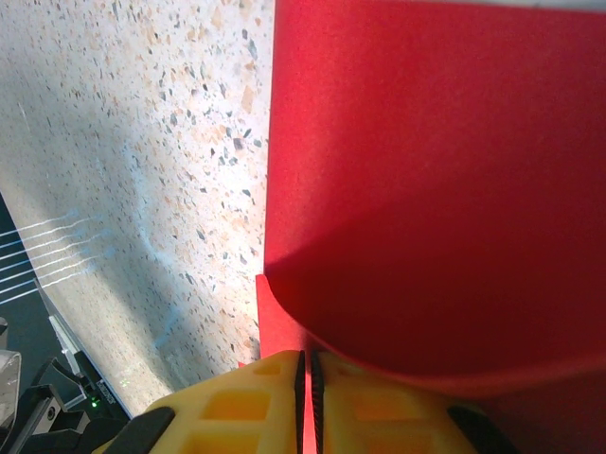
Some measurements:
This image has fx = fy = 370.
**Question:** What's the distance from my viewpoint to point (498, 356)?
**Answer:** 5.8 cm

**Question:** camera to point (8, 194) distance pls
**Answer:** 46.1 cm

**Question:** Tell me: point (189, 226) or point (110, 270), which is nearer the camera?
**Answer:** Point (189, 226)

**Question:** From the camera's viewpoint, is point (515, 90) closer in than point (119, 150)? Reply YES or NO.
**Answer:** YES

